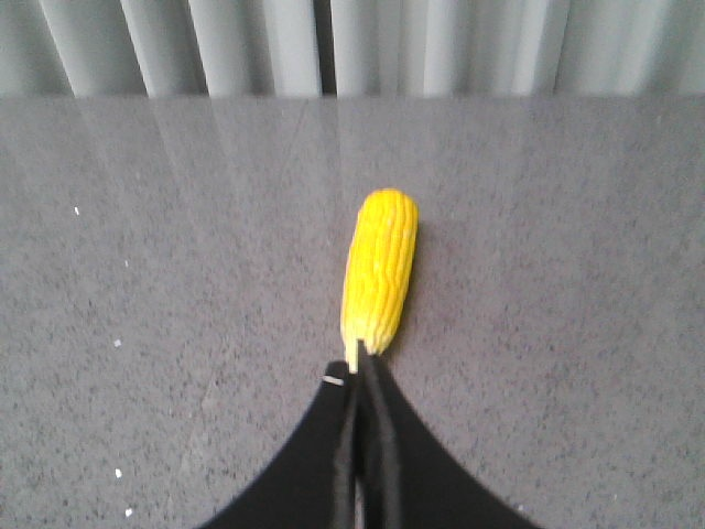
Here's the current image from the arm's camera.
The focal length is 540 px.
- distance from camera to the point at 449,246, in inches? No need to be exact. Answer in JSON.
- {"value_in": 19}
- Please tell me the depth of the point at 401,247 as seen from the camera. I need it in inches. No need to be exact. Answer in JSON.
- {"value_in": 16}
- From this vantage point, how far off is the point at 262,284, in inches? No need to be exact. Answer in JSON.
- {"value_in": 18}
- Is it the point at 548,211 or the point at 129,489 that's farther from the camera? Answer in JSON.
- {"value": "point at 548,211"}
